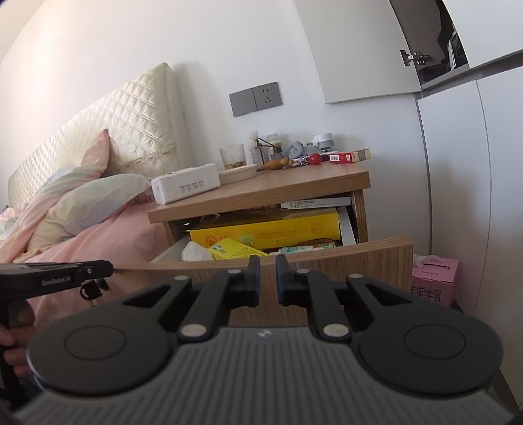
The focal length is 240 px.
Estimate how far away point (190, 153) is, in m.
0.838
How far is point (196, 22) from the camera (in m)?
0.719
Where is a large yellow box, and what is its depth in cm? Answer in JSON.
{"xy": [264, 229], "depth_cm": 41.2}
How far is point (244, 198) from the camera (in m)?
0.373
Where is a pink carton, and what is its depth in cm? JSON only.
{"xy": [433, 279], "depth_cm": 50.3}
